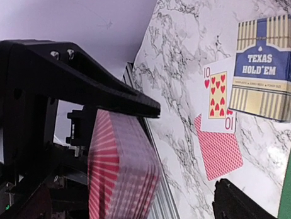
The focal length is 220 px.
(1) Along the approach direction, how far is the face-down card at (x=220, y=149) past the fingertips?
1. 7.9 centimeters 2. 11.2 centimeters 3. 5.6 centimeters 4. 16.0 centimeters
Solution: 2.
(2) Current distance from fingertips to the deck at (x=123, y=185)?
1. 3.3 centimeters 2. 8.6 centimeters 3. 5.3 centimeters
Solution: 1.
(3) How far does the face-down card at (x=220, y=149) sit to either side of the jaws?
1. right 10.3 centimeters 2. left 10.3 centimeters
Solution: 1.
